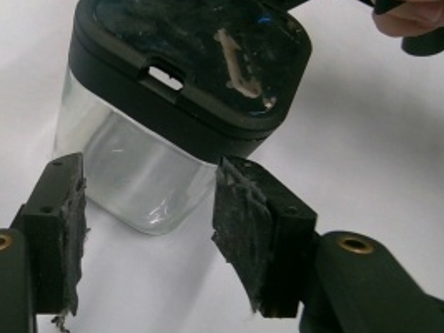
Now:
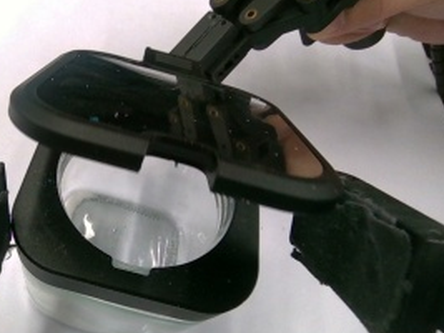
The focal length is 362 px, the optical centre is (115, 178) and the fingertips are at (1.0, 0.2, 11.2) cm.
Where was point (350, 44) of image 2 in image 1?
[410, 40]
